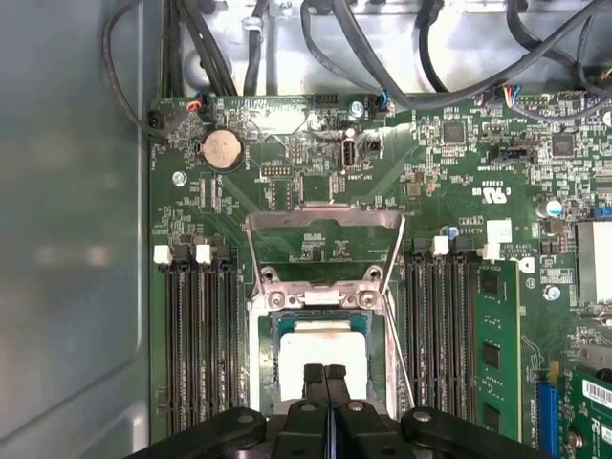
distance camera the green motherboard at (288, 183)
No need to be exact. Say it as you would aloud. Twenty centimetres.
Has pixel (326, 410) got more than 8 centimetres of space between it and the camera? (Y/N) Y.
Does pixel (523, 366) lie beyond 9.3 centimetres of the camera? (Y/N) Y.
How far into the scene is pixel (520, 133), counting from the camera? No need to be exact. Say it as you would aloud. Twenty centimetres.
how far the green motherboard at (288, 183) from pixel (587, 391)
No need to be exact. Say it as you would aloud. Seventeen centimetres.
In the actual world, pixel (149, 312) is how far from pixel (500, 50)? No need to be exact. Say it as you would aloud. Twenty-four centimetres.
Okay, pixel (500, 50) versus pixel (587, 391): which one's closer to the camera? Pixel (587, 391).
